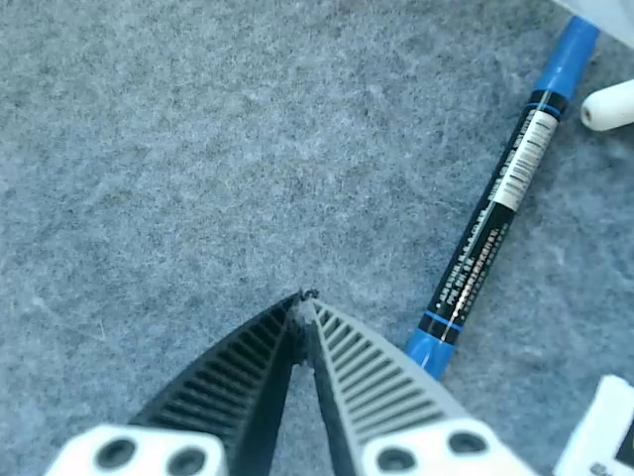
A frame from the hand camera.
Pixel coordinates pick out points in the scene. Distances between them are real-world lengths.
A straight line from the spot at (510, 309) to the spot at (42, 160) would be 6.6 in long.
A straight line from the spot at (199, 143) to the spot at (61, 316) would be 3.0 in long.
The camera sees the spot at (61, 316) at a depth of 6.0 in.
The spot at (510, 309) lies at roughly 5.2 in from the camera.
